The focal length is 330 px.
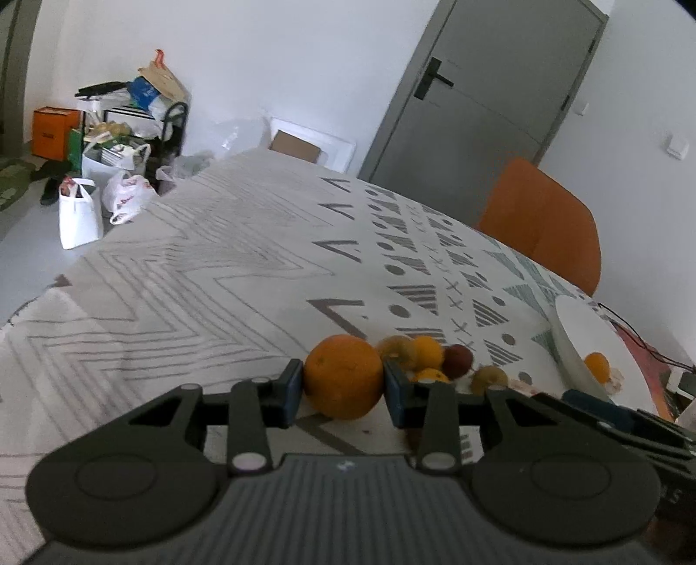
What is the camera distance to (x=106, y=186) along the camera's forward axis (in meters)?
1.083

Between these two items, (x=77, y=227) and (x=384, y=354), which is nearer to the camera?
(x=384, y=354)

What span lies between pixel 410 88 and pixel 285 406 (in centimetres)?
163.3

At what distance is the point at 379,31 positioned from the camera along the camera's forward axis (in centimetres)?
116.2

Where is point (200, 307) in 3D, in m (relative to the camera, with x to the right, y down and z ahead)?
(-0.086, 0.010, 0.179)

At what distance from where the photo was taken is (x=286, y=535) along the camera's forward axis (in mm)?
40

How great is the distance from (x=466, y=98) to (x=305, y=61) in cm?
81.3

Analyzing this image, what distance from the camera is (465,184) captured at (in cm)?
160.9

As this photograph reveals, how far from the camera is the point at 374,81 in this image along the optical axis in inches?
52.02

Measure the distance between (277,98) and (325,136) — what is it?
0.320 meters

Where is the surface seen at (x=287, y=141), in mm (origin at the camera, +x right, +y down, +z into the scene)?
(-290, -747, 1483)

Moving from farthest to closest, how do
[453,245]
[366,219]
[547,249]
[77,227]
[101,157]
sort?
[101,157], [77,227], [547,249], [453,245], [366,219]

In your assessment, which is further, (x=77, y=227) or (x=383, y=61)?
(x=383, y=61)

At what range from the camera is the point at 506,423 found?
71mm

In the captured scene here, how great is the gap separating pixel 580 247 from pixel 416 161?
1.027 m

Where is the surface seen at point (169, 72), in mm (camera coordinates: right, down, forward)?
(-917, -1139, 1214)

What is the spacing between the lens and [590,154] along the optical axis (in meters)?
1.103

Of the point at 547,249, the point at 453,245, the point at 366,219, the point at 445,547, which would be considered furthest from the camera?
the point at 547,249

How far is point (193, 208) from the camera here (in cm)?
25.3

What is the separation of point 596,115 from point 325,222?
1657mm

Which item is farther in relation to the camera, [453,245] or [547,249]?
[547,249]

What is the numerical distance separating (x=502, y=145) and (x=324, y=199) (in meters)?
1.548

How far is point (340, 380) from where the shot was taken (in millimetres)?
132
